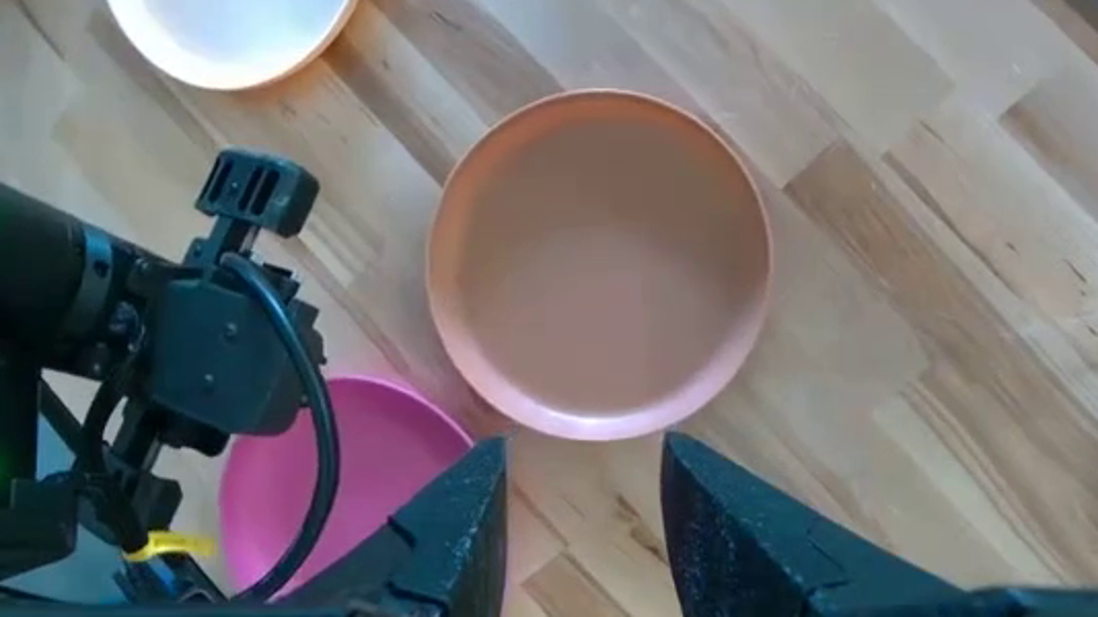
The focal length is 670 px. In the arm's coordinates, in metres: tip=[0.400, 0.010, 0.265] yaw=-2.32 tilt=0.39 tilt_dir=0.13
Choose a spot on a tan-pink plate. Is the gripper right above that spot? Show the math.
Tan-pink plate: at (599, 243)
Going straight down, the gripper lands at: (689, 331)
Error right in the picture ≈ -0.050 m
Error up in the picture ≈ 0.048 m
Picture right, in the arm's axes = (cos(yaw), sin(yaw)) = (cos(-2.32), sin(-2.32)) = (-0.681, -0.732)
Picture up, in the arm's axes = (-sin(yaw), cos(yaw)) = (0.732, -0.681)
Move = error right · picture right + error up · picture up = -0.050 · (-0.681, -0.732) + 0.048 · (0.732, -0.681) = (0.069, 0.004) m
New position = tip + move = (0.400, 0.010) + (0.069, 0.004) = (0.469, 0.014) m
Distance to move = √(0.069² + 0.004²) = 0.069 m
Lined up (within 0.02 m)? 0.069 ≥ 0.02, so no
